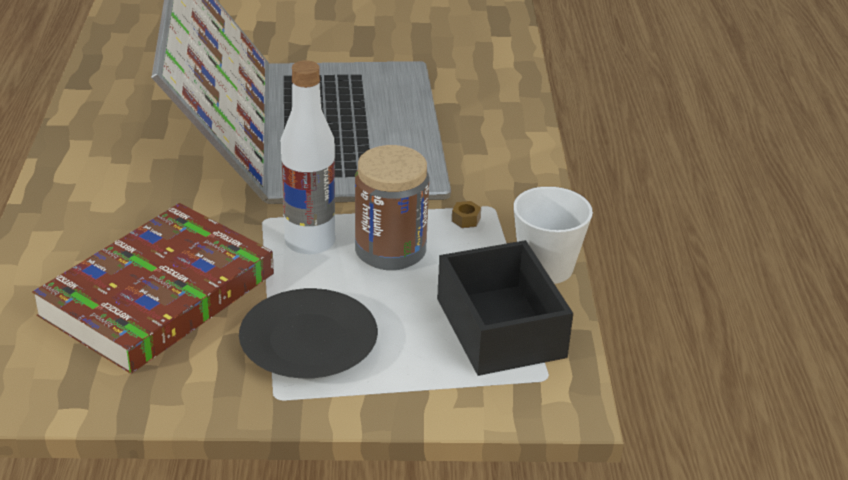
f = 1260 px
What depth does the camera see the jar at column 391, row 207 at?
Approximately 4.6 ft.
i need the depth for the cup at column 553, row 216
Approximately 4.8 ft.
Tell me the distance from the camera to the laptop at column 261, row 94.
Approximately 5.6 ft.
